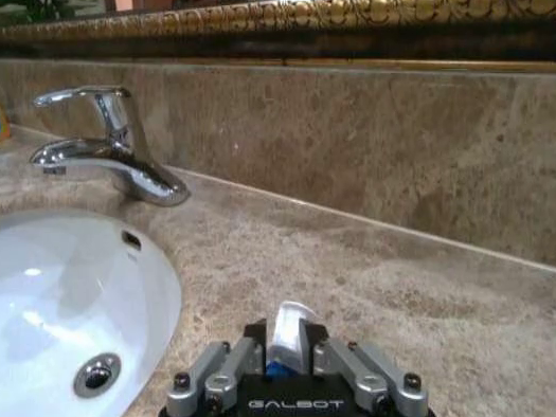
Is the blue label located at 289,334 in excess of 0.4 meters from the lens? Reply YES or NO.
NO
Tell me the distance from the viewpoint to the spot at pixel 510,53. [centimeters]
28.4 centimeters
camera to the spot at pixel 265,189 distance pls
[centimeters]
46.7 centimeters
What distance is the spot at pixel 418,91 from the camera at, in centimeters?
32.8 centimeters
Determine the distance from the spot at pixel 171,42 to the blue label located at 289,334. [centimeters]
39.3 centimeters
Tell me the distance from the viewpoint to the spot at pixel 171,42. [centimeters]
48.1 centimeters
